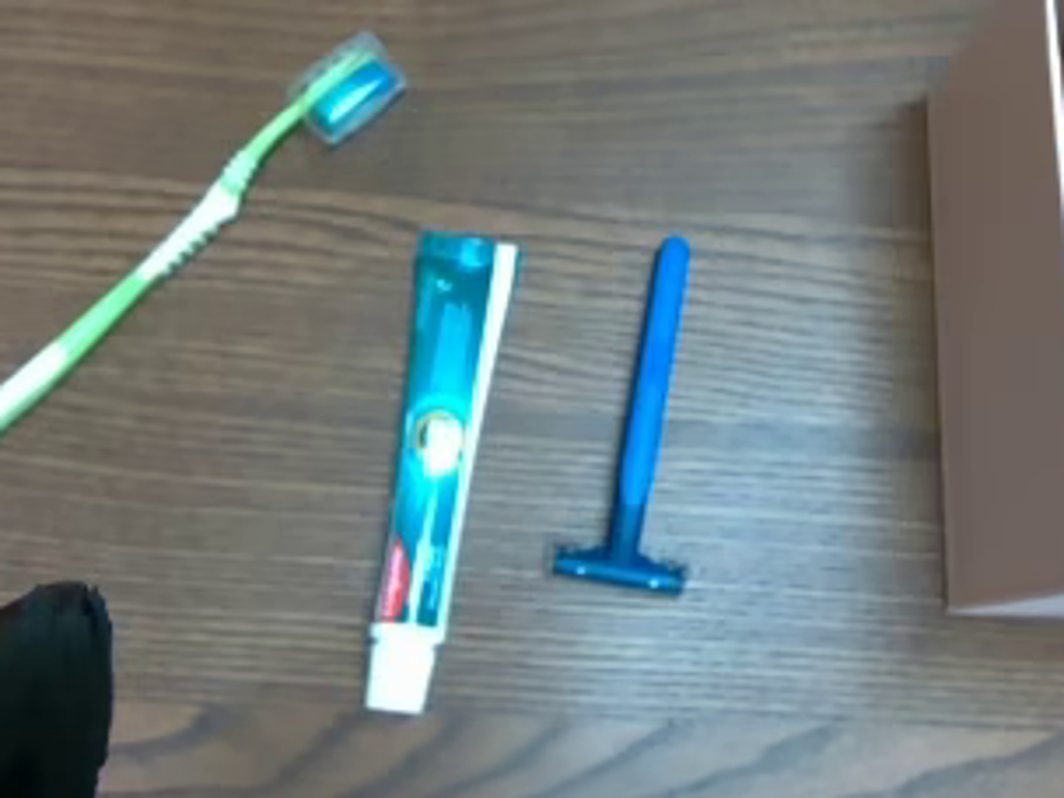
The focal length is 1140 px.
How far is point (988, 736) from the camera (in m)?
0.345
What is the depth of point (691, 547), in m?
0.355
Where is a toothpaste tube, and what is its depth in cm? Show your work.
Location: (463, 278)
Edge pixels: (412, 710), (470, 235)
Span in the image = √((470 - 412)² + (710 - 235)²) = 479 px
True span ≈ 14.6 cm
Distance from the camera = focal length × true span / span in the image = 1140 × 14.6 / 479 = 34.7 cm
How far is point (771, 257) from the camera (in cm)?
39.3
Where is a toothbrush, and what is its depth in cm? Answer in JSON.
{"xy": [337, 96], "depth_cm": 38.2}
